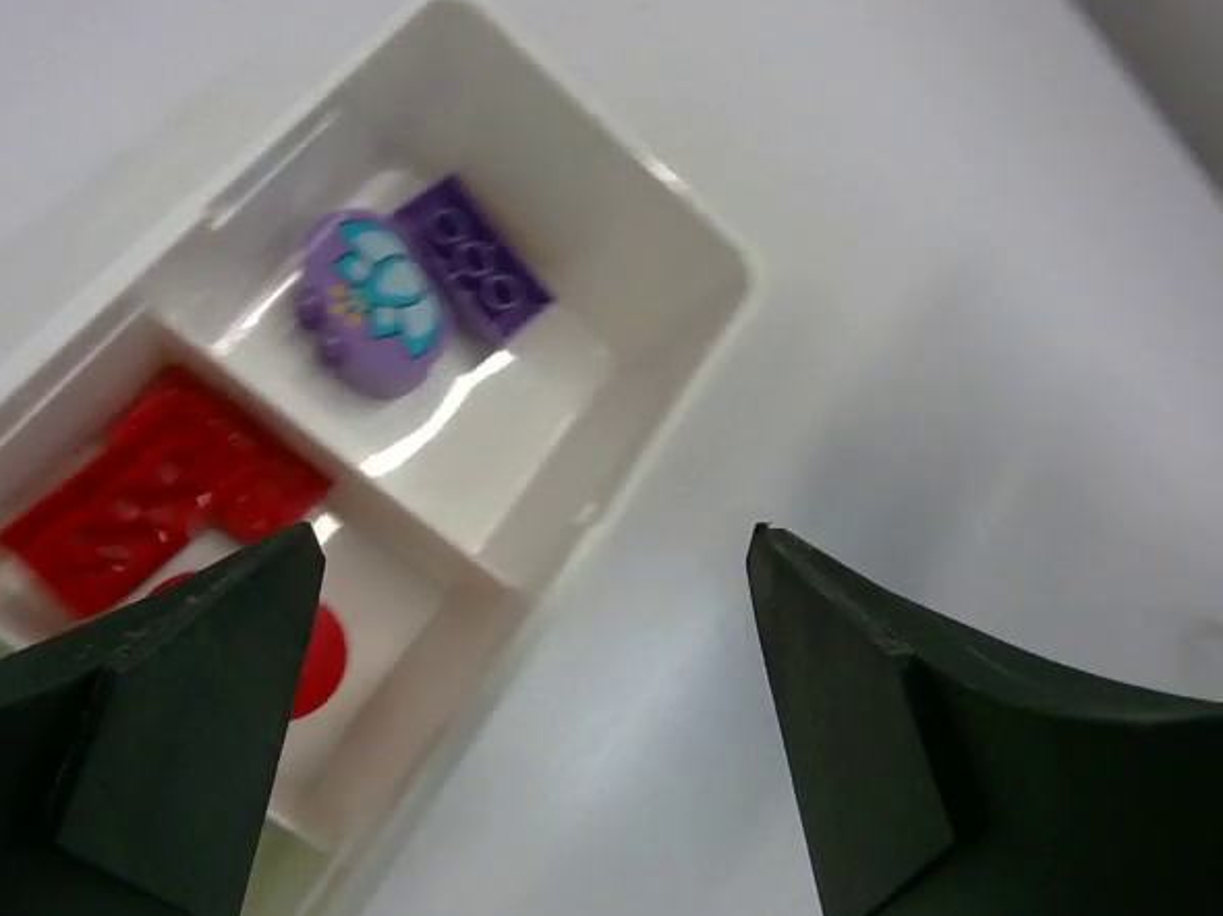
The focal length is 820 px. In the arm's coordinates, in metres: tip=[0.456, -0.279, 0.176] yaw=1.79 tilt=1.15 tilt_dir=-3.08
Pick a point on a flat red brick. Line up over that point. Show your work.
Flat red brick: pixel (156, 498)
Spot straight below the gripper: (403, 600)
Offset right in the image ≈ -0.080 m
Offset up in the image ≈ 0.027 m
Image right, in the arm's axes = (cos(yaw), sin(yaw)) = (cos(1.79), sin(1.79)) = (-0.217, 0.976)
Image up, in the arm's axes = (-sin(yaw), cos(yaw)) = (-0.976, -0.217)
Move = offset right * image right + offset up * image up = -0.080 * (-0.217, 0.976) + 0.027 * (-0.976, -0.217) = (-0.009, -0.084) m
New position = tip + move = (0.456, -0.279) + (-0.009, -0.084) = (0.447, -0.363) m
Length of the move = sqrt((-0.009)^2 + (-0.084)^2) = 0.084 m
Already lined up (within 0.02 m)? 0.084 >= 0.02, so no
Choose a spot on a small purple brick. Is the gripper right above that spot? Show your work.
Small purple brick: pixel (475, 260)
Spot straight below the gripper: (403, 600)
Offset right in the image ≈ 0.019 m
Offset up in the image ≈ 0.127 m
Image right, in the arm's axes = (cos(yaw), sin(yaw)) = (cos(1.79), sin(1.79)) = (-0.217, 0.976)
Image up, in the arm's axes = (-sin(yaw), cos(yaw)) = (-0.976, -0.217)
Move = offset right * image right + offset up * image up = 0.019 * (-0.217, 0.976) + 0.127 * (-0.976, -0.217) = (-0.128, -0.009) m
New position = tip + move = (0.456, -0.279) + (-0.128, -0.009) = (0.328, -0.288) m
Length of the move = sqrt((-0.128)^2 + (-0.009)^2) = 0.128 m
Lined up (within 0.02 m)? 0.128 >= 0.02, so no
